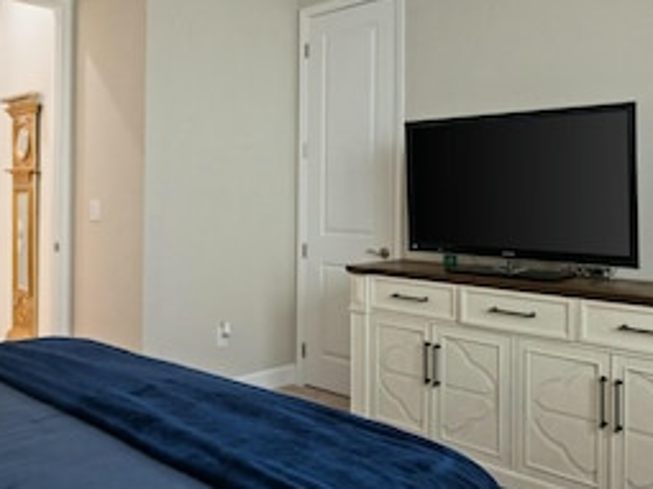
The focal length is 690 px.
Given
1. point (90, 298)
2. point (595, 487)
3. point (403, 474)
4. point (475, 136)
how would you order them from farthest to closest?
point (90, 298) > point (475, 136) > point (595, 487) > point (403, 474)

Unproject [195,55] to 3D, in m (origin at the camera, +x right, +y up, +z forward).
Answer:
(-0.77, 1.12, 3.93)

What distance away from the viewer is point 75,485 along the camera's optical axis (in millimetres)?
1292

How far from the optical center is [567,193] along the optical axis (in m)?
3.06

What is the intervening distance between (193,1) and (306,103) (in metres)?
1.00

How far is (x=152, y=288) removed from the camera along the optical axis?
3811 millimetres

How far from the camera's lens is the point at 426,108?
12.6 feet

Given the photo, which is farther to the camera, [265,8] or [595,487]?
[265,8]

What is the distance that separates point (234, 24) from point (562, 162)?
2.16 m

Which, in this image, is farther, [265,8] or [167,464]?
[265,8]

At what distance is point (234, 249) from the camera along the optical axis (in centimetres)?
424

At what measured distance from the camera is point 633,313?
8.63 ft

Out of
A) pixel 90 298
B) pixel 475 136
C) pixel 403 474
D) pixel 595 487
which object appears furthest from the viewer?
pixel 90 298

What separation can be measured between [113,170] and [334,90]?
1.44 meters

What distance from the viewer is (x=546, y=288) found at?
2.85m

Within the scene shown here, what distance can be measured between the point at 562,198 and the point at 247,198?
195 cm

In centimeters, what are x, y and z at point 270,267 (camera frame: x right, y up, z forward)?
(-37, -13, 447)

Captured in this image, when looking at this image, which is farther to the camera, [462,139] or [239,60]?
[239,60]

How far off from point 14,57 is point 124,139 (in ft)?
6.52

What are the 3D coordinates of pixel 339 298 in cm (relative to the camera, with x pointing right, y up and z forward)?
(7, -32, 438)

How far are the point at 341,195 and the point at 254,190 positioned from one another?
1.80 ft

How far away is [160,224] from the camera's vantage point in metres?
3.83

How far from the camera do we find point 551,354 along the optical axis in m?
2.85
